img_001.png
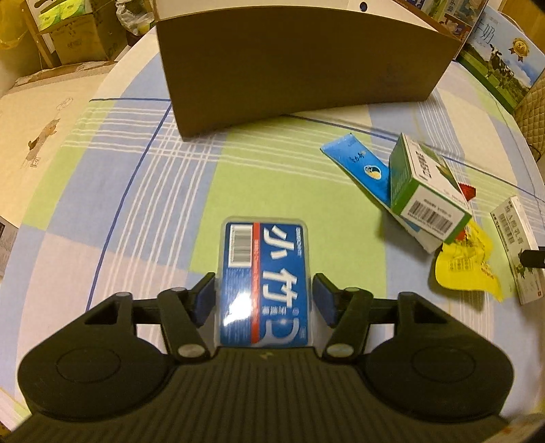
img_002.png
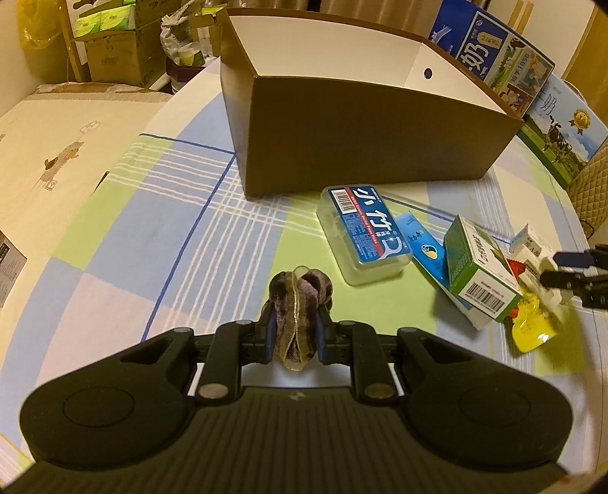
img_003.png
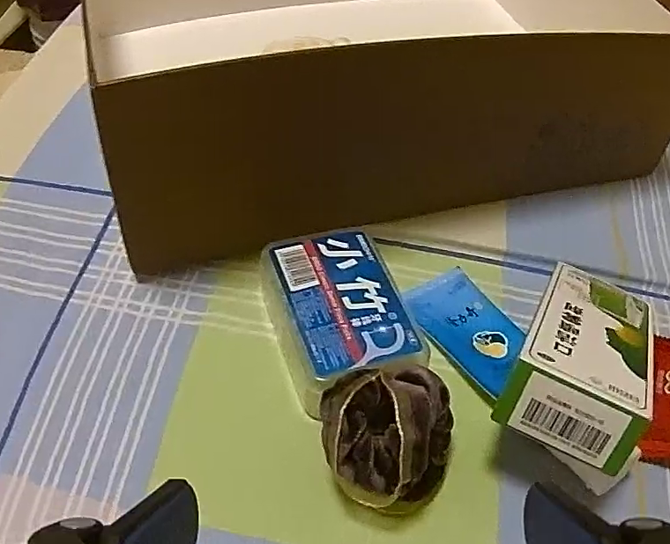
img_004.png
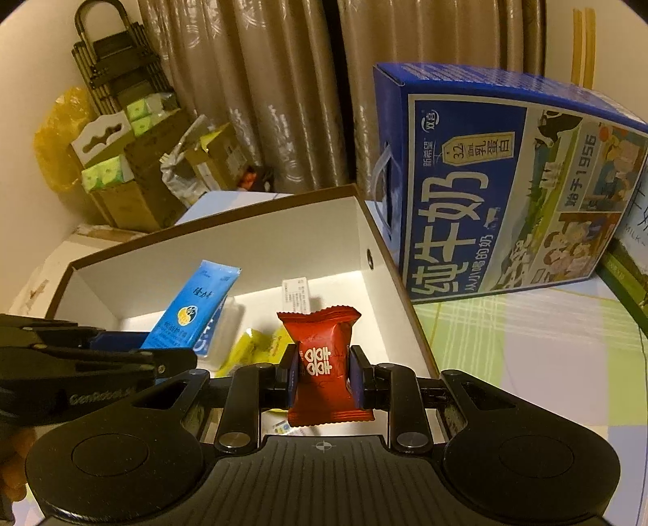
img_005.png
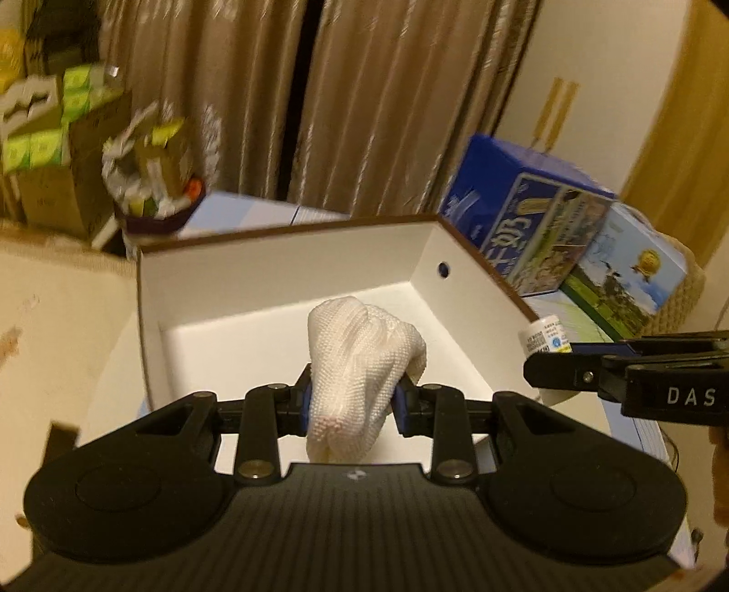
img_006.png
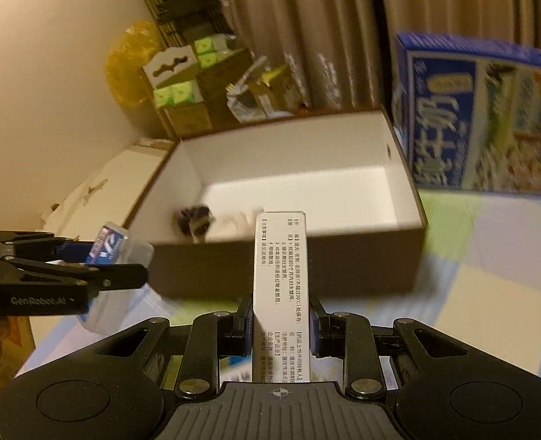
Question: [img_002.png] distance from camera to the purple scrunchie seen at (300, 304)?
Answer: 5.4 inches.

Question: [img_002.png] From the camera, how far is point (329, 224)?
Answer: 9.3 inches.

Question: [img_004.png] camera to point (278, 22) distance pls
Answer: 37.0 inches.

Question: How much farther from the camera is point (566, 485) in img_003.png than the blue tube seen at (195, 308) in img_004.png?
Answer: 2.3 inches.

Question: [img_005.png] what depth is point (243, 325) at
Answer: 14.1 inches.

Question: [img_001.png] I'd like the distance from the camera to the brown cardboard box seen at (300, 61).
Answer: 7.1 inches.

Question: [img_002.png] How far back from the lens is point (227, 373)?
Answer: 2.7 inches.

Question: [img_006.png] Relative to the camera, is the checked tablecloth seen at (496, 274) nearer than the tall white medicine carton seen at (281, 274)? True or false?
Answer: False.

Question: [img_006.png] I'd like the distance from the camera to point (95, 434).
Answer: 1.4 inches.

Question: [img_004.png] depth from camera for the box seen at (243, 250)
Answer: 11.8 inches.

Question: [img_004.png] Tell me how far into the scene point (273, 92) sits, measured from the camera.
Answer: 48.0 inches.

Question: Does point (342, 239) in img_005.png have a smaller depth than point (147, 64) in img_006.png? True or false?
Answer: True.

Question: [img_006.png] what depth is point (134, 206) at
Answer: 14.2 inches.

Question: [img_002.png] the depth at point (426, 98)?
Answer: 7.7 inches.

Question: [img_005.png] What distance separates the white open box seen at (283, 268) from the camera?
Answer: 13.6 inches.

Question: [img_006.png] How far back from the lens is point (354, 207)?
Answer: 16.5 inches.

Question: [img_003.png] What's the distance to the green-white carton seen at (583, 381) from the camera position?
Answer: 8.8 inches.

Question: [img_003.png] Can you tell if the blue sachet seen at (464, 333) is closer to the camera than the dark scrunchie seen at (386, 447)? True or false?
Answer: False.

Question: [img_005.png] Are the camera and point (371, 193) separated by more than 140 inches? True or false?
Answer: False.

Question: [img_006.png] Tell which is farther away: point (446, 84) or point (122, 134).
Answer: Point (122, 134).

